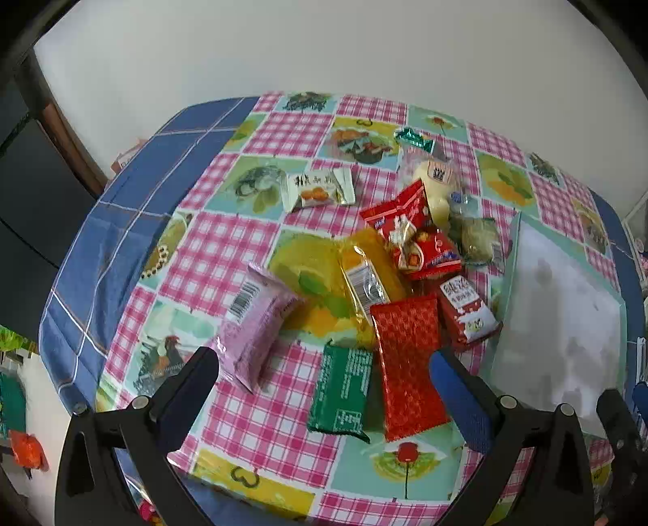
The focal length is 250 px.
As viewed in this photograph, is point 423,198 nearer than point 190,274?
Yes

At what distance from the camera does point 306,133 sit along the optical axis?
0.356m

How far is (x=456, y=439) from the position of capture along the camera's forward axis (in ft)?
0.561

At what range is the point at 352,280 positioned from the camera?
21.3 centimetres

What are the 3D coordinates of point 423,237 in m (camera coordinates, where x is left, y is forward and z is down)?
(-0.084, 0.194, -0.034)

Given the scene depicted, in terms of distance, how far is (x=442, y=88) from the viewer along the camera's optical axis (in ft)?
1.063

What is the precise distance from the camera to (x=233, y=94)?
1.501 ft

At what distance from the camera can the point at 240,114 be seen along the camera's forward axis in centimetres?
42.3

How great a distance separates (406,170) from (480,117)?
0.293 metres

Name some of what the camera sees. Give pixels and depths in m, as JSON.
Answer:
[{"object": "small green sweet", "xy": [413, 140], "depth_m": 0.274}, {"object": "white packet", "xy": [318, 190], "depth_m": 0.279}, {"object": "yellow bag", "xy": [365, 283], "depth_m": 0.209}, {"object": "red foil packet", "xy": [407, 364], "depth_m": 0.187}, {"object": "small red-and-white pouch", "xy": [466, 310], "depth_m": 0.195}, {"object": "green packet", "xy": [342, 395], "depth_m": 0.179}]

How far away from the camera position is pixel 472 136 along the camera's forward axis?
1.123 feet

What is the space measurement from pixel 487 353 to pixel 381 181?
24.5cm

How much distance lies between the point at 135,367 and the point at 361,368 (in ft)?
0.814

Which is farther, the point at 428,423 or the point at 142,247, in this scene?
the point at 142,247

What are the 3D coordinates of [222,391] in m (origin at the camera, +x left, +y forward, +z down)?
(0.095, 0.205, 0.108)

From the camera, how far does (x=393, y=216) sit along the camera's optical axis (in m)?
0.207

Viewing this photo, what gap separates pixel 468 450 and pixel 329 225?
0.285 meters

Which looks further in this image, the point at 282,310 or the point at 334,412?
the point at 282,310
